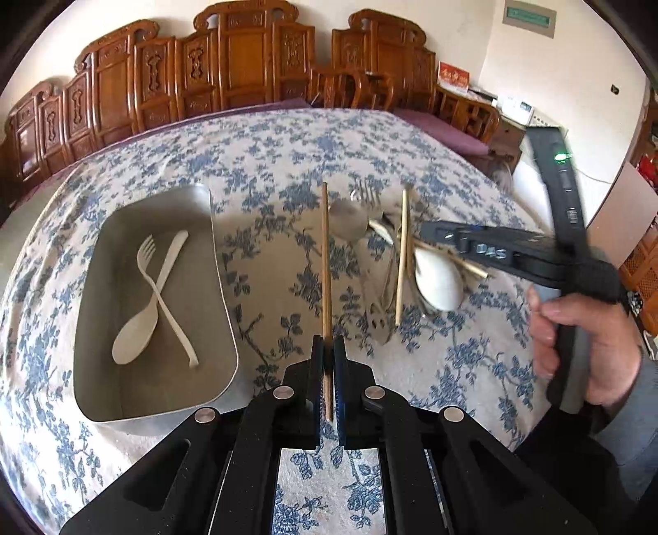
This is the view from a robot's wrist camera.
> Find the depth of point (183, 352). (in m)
0.165 metres, roughly.
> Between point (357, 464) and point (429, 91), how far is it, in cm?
180.2 centimetres or so.
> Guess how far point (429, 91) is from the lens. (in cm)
118.5 centimetres or so.
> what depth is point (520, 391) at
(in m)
Depth: 0.164 metres.
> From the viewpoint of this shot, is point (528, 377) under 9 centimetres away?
no
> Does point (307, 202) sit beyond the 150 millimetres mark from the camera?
yes
